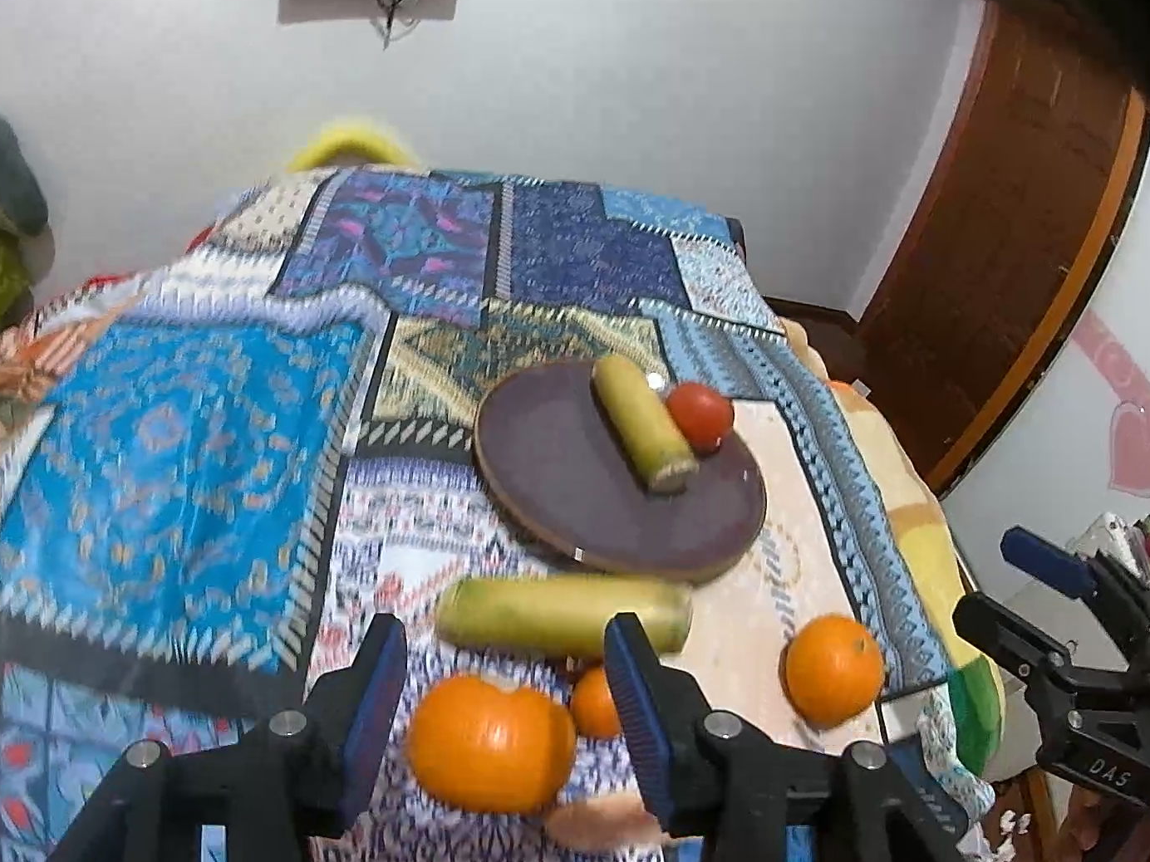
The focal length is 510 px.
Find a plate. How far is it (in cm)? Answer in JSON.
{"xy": [566, 493], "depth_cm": 30.0}
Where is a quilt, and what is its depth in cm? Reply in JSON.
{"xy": [175, 460], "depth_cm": 24.4}
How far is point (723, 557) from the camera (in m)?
0.266
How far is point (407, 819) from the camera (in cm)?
17.7
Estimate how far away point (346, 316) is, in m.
0.345
